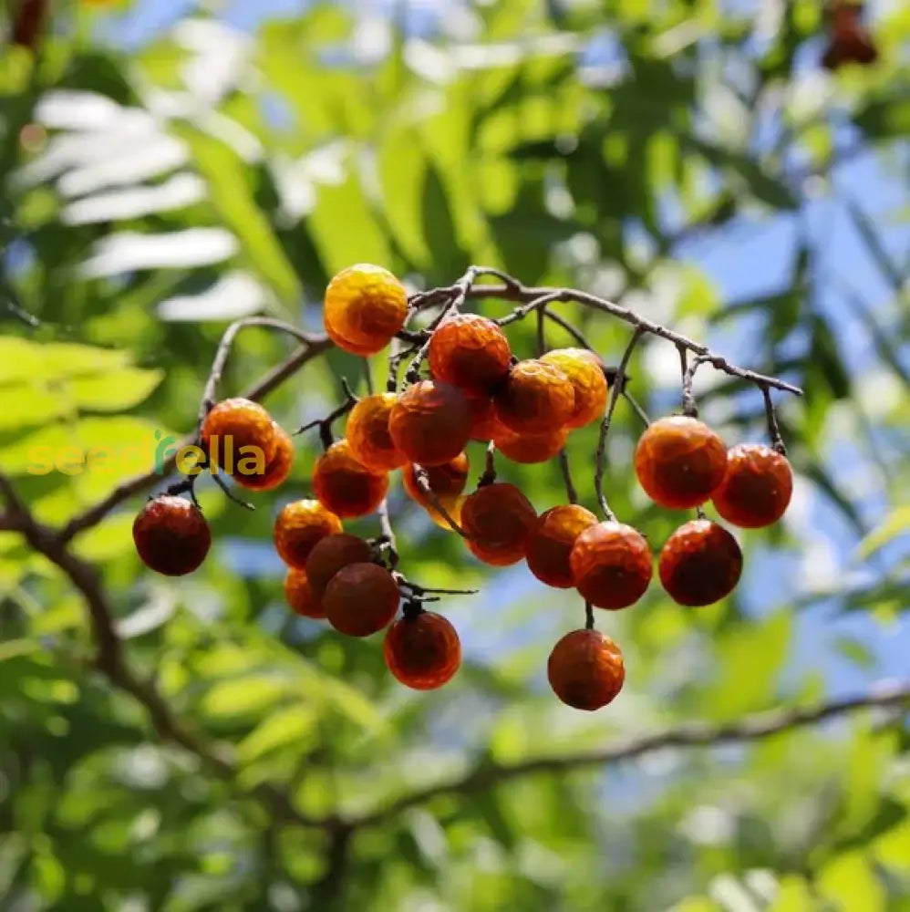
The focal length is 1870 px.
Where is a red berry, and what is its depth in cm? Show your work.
Location: (700, 564)
Edge pixels: (679, 604), (718, 525)
Apparent size = √((718 - 679)² + (604 - 525)²) = 88 px
Actual size ≈ 1.5 cm
Distance from the camera = focal length × actual size / apparent size = 1870 × 1.5 / 88 = 31.9 cm
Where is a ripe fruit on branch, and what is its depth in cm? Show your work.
Location: (679, 461)
Edge pixels: (672, 416), (687, 508)
Apparent size = √((687 - 672)² + (508 - 416)²) = 93 px
Actual size ≈ 1.6 cm
Distance from the camera = focal length × actual size / apparent size = 1870 × 1.6 / 93 = 32.2 cm
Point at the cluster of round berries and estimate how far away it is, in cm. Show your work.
Location: (485, 512)
Edge pixels: (157, 498), (772, 521)
Apparent size = √((772 - 157)² + (521 - 498)²) = 615 px
Actual size ≈ 10.8 cm
Distance from the camera = focal length × actual size / apparent size = 1870 × 10.8 / 615 = 32.8 cm
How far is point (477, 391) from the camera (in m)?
0.323
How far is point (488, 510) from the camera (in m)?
0.331
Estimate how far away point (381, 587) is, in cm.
32.1
